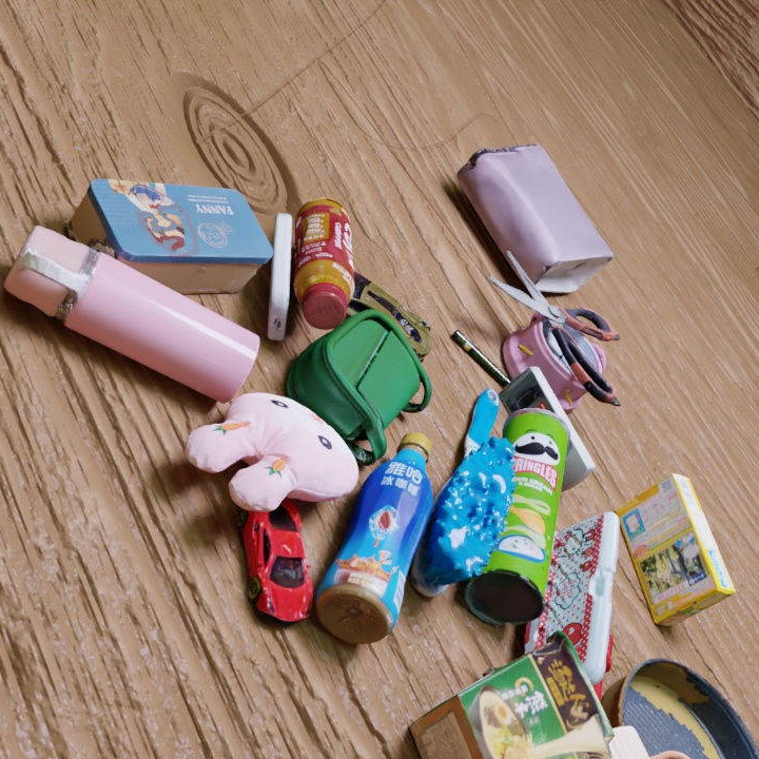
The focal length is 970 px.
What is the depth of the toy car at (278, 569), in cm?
74.3
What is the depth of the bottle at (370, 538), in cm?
81.0
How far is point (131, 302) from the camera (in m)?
0.733
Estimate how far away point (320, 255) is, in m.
0.905
